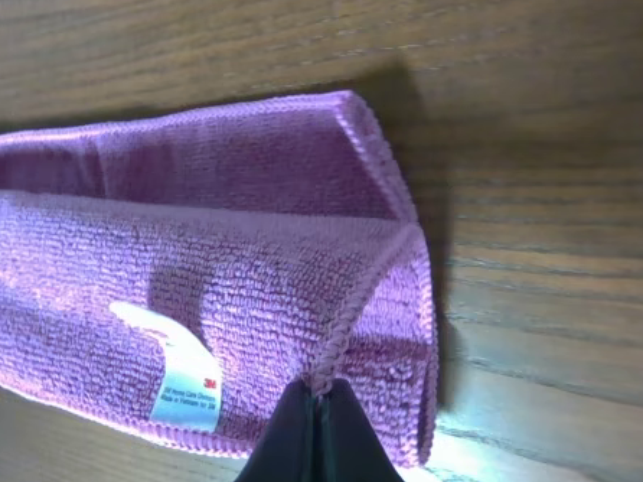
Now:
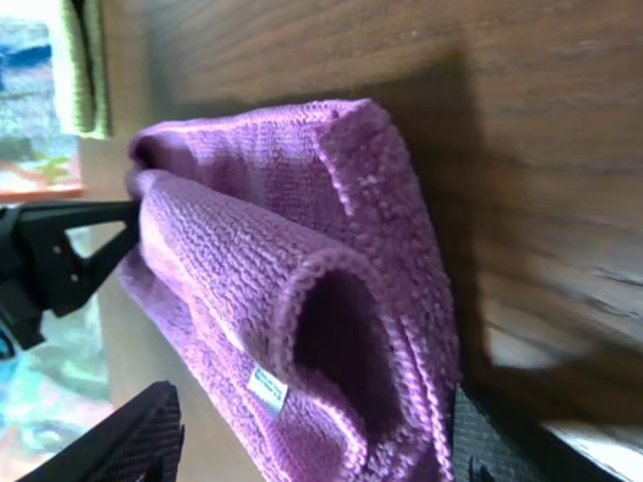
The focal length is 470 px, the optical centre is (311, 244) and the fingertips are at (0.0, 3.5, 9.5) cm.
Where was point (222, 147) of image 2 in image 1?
[140, 147]
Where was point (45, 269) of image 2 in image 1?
out of view
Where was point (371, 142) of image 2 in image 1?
[365, 117]
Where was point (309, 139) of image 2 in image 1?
[270, 126]
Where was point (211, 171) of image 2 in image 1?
[122, 174]
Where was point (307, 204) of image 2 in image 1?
[266, 179]
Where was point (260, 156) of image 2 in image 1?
[205, 147]
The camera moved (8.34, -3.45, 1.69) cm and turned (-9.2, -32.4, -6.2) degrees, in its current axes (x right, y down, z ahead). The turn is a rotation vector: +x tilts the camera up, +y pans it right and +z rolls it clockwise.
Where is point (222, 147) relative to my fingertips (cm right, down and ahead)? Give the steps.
Match in image 1: (140, 147)
Lens distortion: small
With the camera's turn undone = (140, 147) rotated by (9.2, 32.4, 6.2) degrees = (429, 64)
Shift in x = 429 - 222 = 207 px
Pixels from centre = 429 - 311 = 118 px
Depth = (focal length × move right - pixels from centre × move ahead) / shift = (470 × 8.34 - 118 × 1.69) / 207 = (3919.8 - 199.42) / 207 = 3720.38 / 207 = 18.0 cm
Right of the camera = (x - centre x) × depth / focal length = (222 - 311) × 18.0 / 470 = -3.4 cm
Down from the camera = (y - centre y) × depth / focal length = (147 - 244) × 18.0 / 470 = -3.7 cm
From the fingertips = (right, down, depth) - fingertips = (-3.4, -3.7, 18.0) - (0.0, 3.5, 9.5) = (-3.4, -7.2, 8.5) cm
Between the fingers? no
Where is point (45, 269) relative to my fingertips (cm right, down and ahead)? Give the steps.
Match in image 1: out of view, so can't triangulate
Estimated depth ≈ 28.2 cm
Right of the camera = (x - centre x) × depth / focal length = (45 - 311) × 28.2 / 470 = -16.0 cm
Down from the camera = (y - centre y) × depth / focal length = (269 - 244) × 28.2 / 470 = 1.5 cm
From the fingertips = (right, down, depth) - fingertips = (-16.0, 1.5, 28.2) - (0.0, 3.5, 9.5) = (-16.0, -2.0, 18.7) cm
Between the fingers? no
